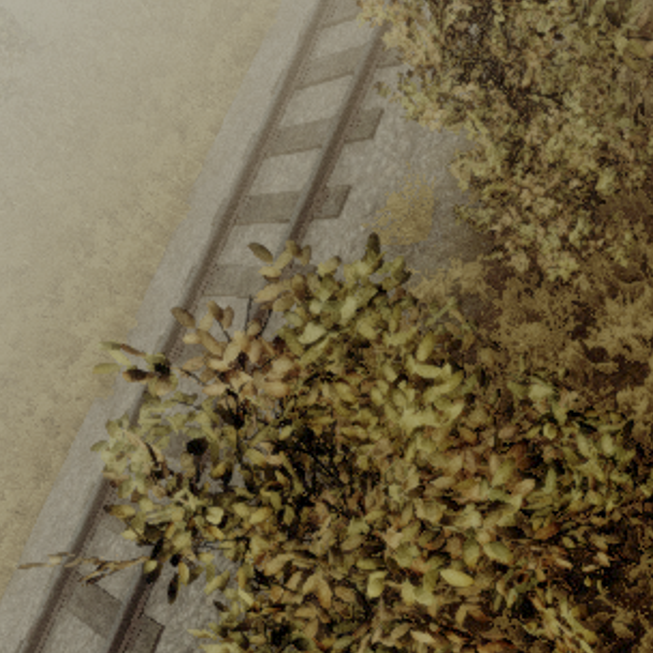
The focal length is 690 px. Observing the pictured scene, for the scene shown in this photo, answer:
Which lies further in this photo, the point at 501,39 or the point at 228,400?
the point at 501,39

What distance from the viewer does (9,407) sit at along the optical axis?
1263 cm

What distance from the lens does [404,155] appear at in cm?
815

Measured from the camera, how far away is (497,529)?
312cm

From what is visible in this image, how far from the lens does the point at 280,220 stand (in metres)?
8.93

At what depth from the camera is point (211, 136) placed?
12.7 metres

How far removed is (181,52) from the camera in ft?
49.0

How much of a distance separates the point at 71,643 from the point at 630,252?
7.24 meters

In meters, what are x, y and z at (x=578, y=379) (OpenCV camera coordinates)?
(2.16, 0.45, 5.66)

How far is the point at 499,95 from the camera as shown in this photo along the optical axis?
4947 mm

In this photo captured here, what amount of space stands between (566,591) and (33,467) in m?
8.96

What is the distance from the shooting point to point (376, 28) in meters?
9.12

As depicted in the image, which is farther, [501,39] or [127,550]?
[127,550]

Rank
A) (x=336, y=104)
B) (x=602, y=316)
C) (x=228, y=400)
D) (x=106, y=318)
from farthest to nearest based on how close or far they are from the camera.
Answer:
1. (x=106, y=318)
2. (x=336, y=104)
3. (x=602, y=316)
4. (x=228, y=400)

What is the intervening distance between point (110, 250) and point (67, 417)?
3489mm

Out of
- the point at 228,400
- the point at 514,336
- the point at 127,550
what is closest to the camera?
the point at 228,400

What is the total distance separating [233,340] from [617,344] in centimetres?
308

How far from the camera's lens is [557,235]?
5.96 meters

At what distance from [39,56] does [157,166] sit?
35.4 feet

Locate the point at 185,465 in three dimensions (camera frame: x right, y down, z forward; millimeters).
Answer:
(-859, 889, 4388)

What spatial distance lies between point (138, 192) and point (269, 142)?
3.86 metres

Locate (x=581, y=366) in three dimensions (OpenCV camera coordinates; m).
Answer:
(2.22, 0.34, 5.77)

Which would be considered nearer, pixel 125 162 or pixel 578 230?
pixel 578 230
